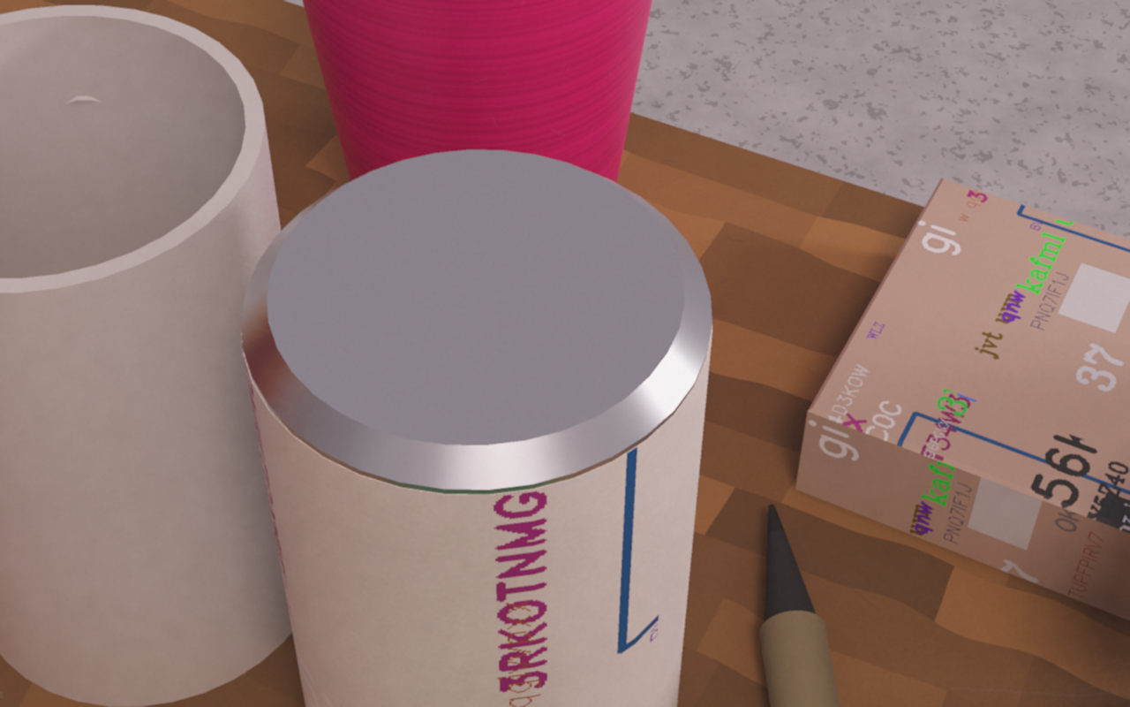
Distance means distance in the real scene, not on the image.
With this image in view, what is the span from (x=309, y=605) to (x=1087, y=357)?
182 mm

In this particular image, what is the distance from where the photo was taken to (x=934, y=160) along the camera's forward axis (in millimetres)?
1640

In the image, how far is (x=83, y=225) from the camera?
0.348 m

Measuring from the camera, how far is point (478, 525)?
24.0cm

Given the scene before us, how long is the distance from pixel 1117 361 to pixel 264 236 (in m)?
0.181

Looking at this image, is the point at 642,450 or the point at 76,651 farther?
the point at 76,651

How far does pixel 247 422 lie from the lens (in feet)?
1.027

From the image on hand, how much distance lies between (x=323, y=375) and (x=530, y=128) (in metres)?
0.142

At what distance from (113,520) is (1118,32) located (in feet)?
5.314

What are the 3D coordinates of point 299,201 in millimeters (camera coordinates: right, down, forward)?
(-65, -37, 447)

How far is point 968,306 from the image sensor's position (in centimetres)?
38.7

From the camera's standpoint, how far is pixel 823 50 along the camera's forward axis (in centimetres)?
174.8

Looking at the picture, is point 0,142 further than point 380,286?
Yes

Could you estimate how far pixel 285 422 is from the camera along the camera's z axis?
24.2 centimetres

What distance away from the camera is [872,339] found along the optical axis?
0.380 meters

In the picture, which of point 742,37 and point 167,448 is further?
point 742,37

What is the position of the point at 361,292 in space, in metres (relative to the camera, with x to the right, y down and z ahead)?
(-0.028, -0.008, 0.254)
